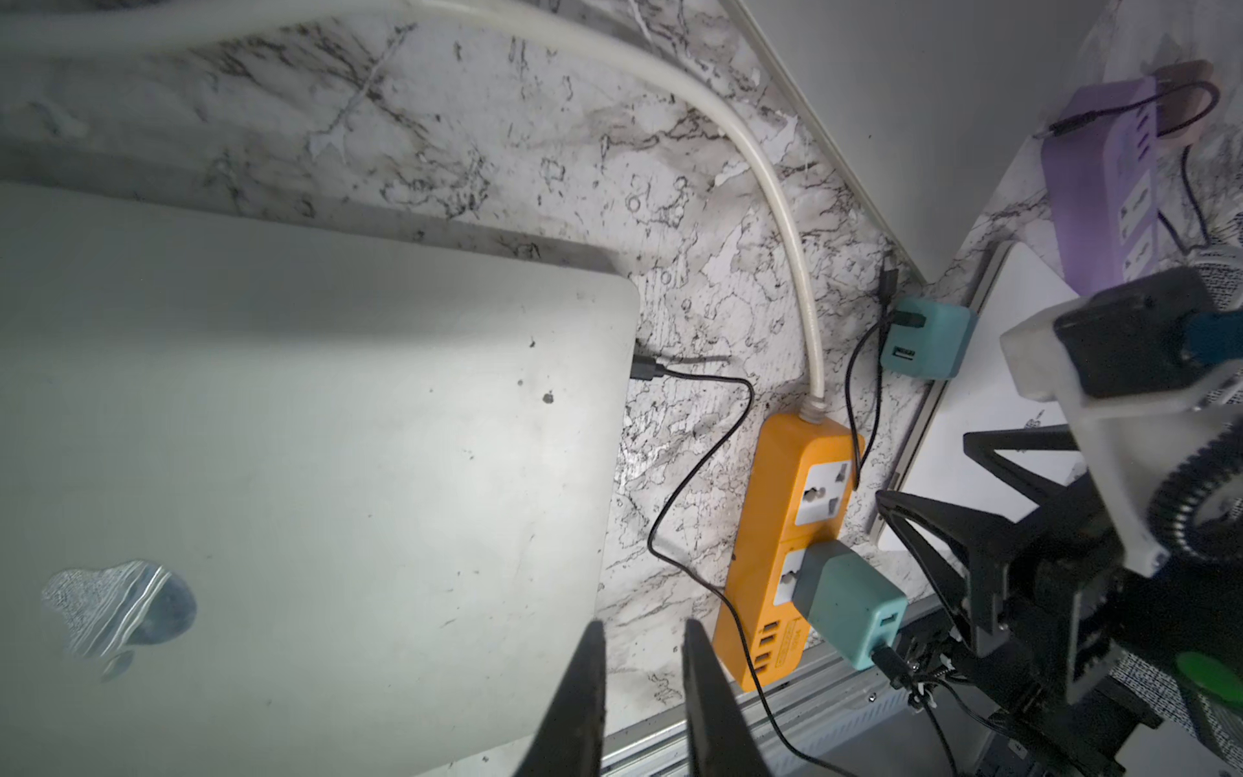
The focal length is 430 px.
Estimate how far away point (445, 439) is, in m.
0.149
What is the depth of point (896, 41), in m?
0.180
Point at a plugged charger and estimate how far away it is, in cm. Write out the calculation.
Location: (847, 599)
Opposite edges: (819, 634), (874, 568)
Apparent size = sqrt((874 - 819)**2 + (634 - 568)**2) = 86 px
Actual size ~ 4.4 cm
Distance = focal length * actual size / apparent size = 430 * 4.4 / 86 = 22.0 cm
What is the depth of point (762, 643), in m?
0.252
